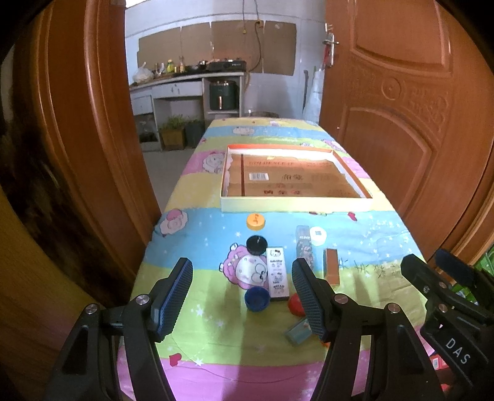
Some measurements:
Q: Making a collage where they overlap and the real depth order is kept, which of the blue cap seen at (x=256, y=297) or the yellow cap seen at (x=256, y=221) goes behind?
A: The yellow cap
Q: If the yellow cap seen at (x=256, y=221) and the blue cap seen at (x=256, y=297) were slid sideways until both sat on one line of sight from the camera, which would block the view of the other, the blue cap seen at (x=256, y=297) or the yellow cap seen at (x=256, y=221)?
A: The blue cap
